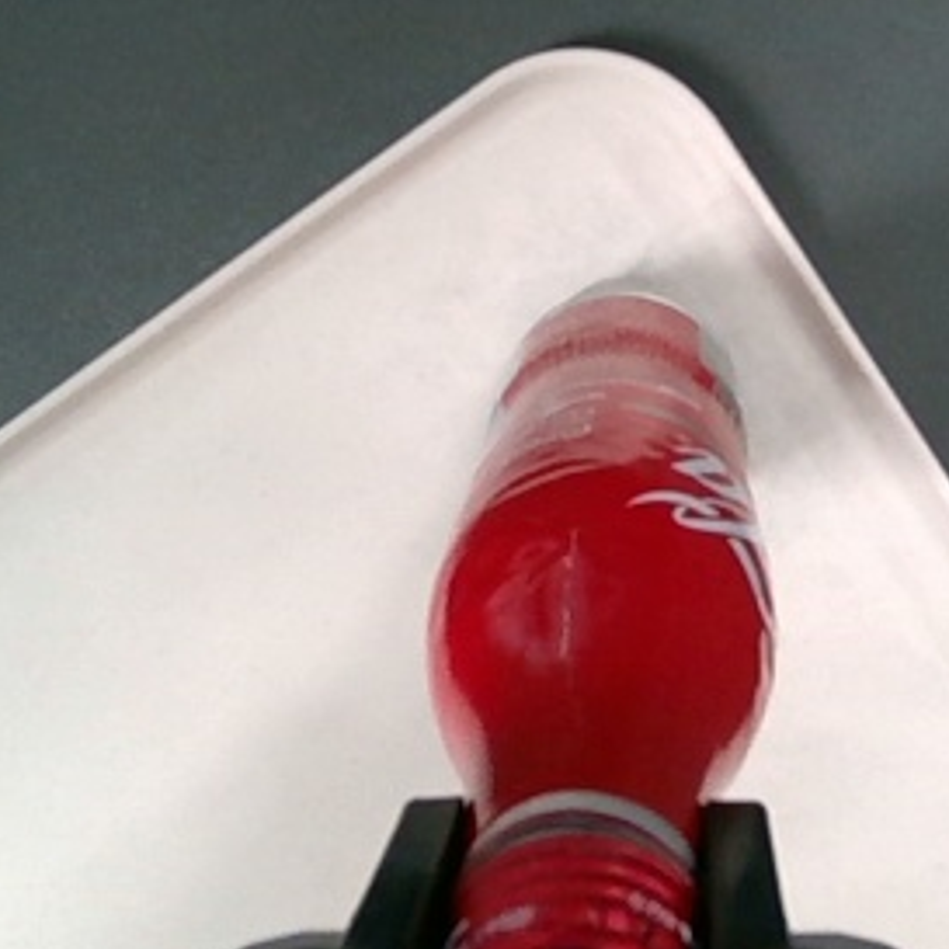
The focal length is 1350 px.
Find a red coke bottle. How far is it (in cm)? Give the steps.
Pixel: (603, 596)
Opposite edges: (439, 723), (756, 723)
Span in pixels = 756 - 439 = 317 px
Physical span ≈ 4.0 cm
Depth = focal length * physical span / span in pixels = 1350 * 4.0 / 317 = 17.0 cm
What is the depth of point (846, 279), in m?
0.288
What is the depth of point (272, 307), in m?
0.292
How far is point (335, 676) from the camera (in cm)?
31.6
